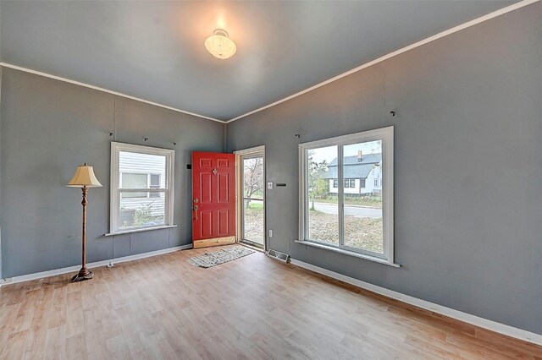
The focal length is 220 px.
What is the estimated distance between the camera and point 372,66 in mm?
2797

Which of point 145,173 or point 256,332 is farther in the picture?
point 145,173

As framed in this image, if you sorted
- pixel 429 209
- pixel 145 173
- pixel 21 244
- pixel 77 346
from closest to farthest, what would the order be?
pixel 77 346 < pixel 429 209 < pixel 21 244 < pixel 145 173

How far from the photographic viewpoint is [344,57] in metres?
2.69

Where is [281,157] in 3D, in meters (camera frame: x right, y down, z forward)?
(0.20, -0.42, 4.02)

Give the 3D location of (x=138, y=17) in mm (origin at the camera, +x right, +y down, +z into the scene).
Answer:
(-1242, -1528, 2023)

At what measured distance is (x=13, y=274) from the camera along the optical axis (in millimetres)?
2910

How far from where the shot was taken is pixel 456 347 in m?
1.79

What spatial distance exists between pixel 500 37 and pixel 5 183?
588 cm

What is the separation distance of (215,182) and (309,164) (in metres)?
2.24

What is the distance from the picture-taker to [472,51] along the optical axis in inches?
83.7

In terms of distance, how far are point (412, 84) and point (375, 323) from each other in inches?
103

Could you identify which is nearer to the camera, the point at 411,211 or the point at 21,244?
the point at 411,211

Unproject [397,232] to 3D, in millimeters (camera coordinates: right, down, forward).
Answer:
(1512, 632, 2578)

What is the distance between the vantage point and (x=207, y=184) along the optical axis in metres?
4.71

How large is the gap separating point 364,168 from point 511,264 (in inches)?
63.7

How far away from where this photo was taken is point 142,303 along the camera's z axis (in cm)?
246

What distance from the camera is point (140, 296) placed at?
8.63ft

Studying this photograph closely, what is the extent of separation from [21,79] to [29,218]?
1.93m

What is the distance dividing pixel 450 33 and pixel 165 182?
478 centimetres

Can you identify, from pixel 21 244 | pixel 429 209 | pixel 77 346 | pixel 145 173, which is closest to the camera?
pixel 77 346

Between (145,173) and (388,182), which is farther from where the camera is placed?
(145,173)

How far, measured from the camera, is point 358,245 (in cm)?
298
